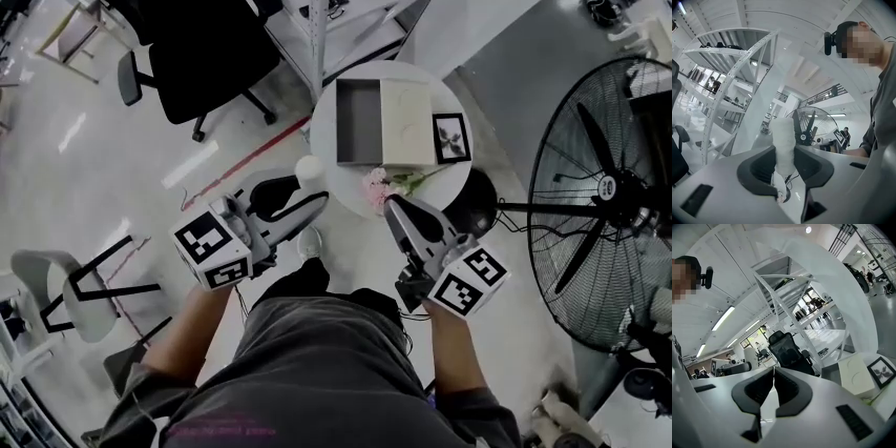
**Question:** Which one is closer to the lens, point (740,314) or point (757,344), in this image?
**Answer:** Point (740,314), it seems.

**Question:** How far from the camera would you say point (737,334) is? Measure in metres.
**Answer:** Looks like 3.67 metres.

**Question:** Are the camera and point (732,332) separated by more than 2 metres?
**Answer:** Yes

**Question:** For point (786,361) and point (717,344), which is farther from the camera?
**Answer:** Point (717,344) is more distant.

